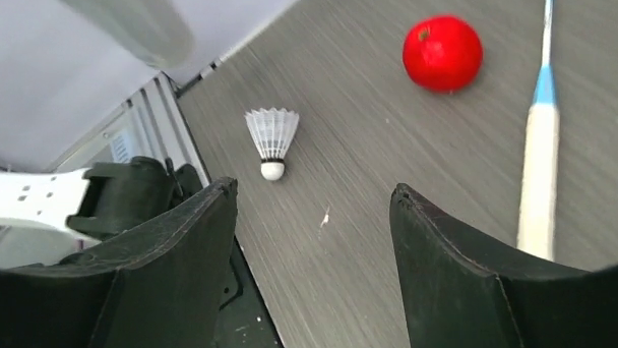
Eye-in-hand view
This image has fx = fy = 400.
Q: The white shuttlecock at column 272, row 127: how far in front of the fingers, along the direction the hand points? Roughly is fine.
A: 22 cm forward.
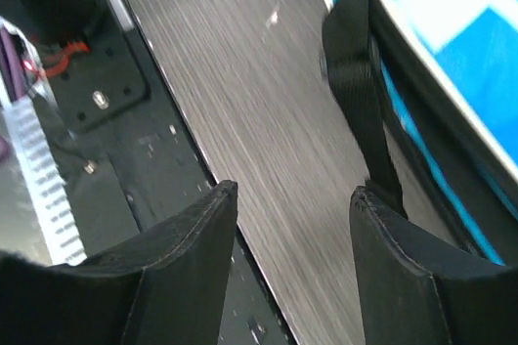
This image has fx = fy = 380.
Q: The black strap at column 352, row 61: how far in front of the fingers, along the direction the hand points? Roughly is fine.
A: 4 cm forward.
